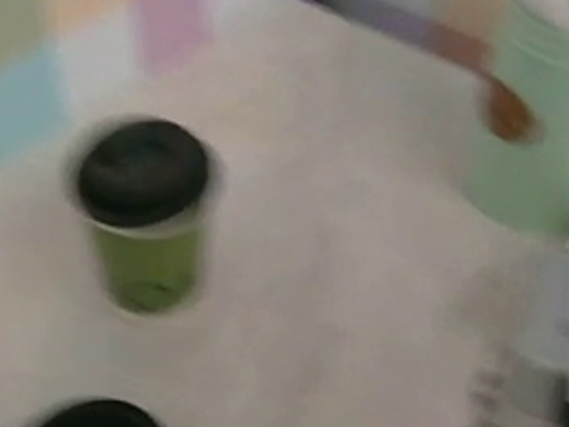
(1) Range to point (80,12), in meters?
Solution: 0.699 meters
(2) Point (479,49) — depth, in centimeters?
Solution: 87.8 centimeters
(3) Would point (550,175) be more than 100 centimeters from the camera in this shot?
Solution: no
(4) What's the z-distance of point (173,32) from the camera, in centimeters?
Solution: 79.8 centimeters
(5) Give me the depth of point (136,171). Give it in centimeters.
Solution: 50.3 centimeters
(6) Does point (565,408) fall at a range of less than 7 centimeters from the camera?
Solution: no
